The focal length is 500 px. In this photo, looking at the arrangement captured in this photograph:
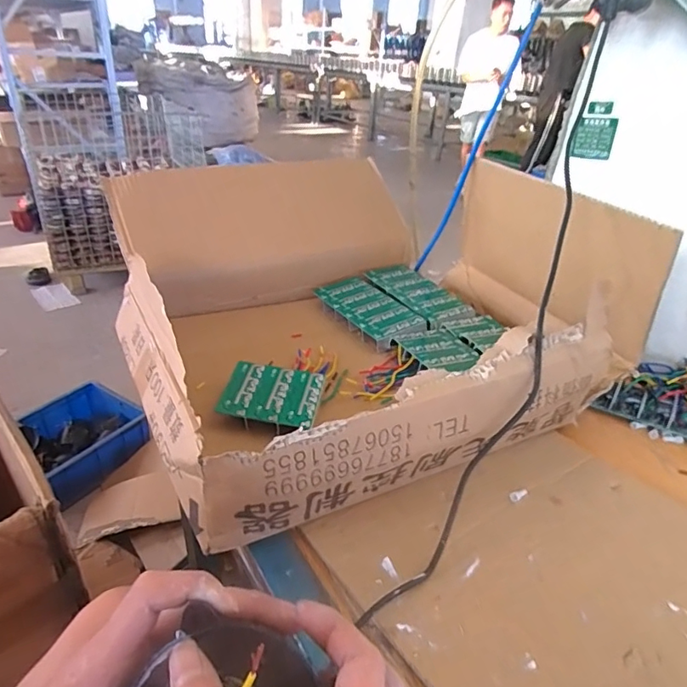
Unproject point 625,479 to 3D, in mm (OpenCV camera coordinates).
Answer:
(302, 147, 553)

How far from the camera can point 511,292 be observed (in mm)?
837

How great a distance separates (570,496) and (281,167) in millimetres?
668

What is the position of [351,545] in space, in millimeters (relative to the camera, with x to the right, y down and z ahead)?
(7, 184, 448)

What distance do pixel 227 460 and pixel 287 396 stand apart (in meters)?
0.14

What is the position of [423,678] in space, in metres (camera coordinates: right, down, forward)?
(0.057, 0.240, 0.350)

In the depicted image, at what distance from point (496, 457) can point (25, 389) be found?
6.732 ft

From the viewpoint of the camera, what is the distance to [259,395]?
508 millimetres

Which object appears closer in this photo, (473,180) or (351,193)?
(473,180)

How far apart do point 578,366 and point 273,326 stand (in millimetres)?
379

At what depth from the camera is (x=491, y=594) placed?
1.355 ft

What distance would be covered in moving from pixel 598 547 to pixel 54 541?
0.52m

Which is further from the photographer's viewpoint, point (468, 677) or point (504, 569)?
point (504, 569)

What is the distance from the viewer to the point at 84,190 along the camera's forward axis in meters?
2.45

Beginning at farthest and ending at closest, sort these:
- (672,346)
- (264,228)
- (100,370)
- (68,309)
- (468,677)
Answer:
(68,309), (100,370), (264,228), (672,346), (468,677)

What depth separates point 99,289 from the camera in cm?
264.7

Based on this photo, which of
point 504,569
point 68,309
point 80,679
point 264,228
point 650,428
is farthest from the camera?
point 68,309

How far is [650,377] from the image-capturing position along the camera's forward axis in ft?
2.29

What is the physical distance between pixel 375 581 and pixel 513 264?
565 mm

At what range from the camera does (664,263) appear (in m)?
0.55

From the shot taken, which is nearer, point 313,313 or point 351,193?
point 313,313

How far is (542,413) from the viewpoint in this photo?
1.806ft

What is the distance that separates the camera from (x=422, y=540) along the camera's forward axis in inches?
18.00
